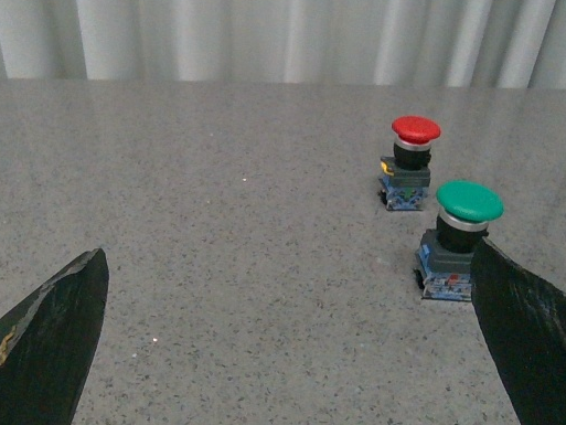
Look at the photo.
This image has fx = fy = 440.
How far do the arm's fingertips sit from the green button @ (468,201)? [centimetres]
approx. 20.6 cm
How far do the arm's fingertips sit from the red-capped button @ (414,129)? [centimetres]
approx. 28.4 cm
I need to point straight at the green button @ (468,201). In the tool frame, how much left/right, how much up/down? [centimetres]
right by 12.8 cm, down by 8.0 cm
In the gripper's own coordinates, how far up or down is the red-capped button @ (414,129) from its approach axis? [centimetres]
down by 8.0 cm
